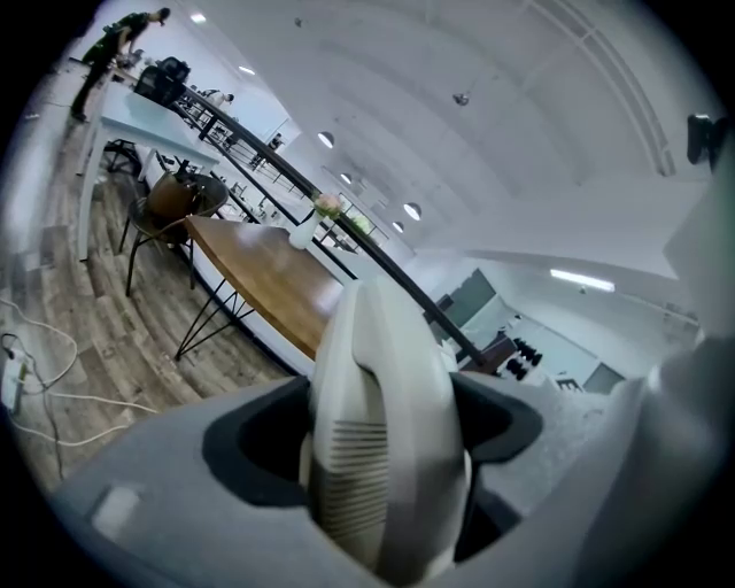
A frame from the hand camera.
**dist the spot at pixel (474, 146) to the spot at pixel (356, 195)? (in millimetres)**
4498 mm.

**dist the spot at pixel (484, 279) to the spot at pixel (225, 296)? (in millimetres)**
4519 mm.

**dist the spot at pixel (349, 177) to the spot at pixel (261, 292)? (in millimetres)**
6549 mm.

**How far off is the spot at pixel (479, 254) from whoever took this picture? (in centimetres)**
268.5 cm.

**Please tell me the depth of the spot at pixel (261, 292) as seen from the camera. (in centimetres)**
40.9 cm.

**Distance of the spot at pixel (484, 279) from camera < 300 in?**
Yep.

